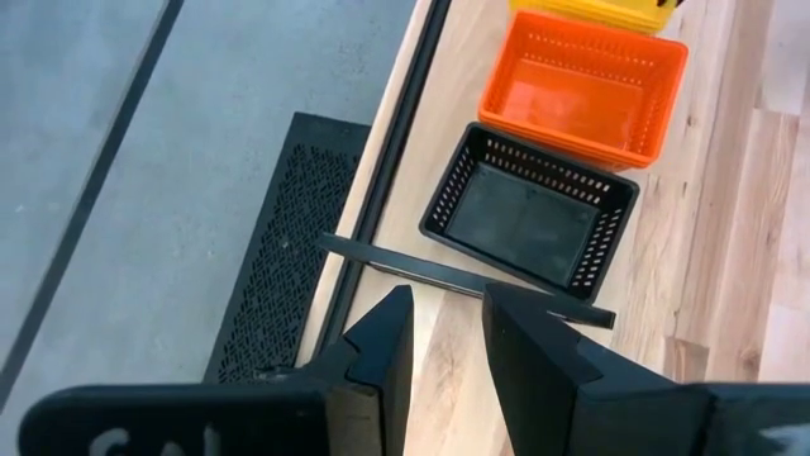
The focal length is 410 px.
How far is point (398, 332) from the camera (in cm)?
7.6
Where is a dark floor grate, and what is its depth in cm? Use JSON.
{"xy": [308, 191], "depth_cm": 80.4}
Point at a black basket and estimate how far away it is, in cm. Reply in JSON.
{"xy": [510, 184], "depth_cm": 41.3}
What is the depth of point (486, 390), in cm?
42.1
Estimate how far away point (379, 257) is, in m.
0.281
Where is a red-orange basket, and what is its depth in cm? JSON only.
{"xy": [584, 82], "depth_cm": 41.7}
